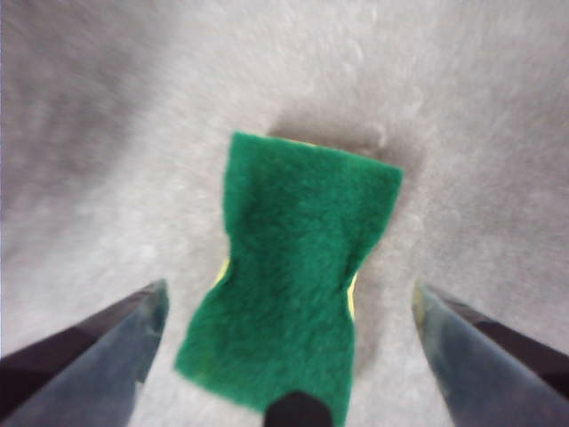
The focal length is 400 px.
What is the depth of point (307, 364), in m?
0.145
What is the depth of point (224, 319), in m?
0.155
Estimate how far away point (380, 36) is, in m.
0.183
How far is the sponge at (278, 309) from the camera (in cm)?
14.8
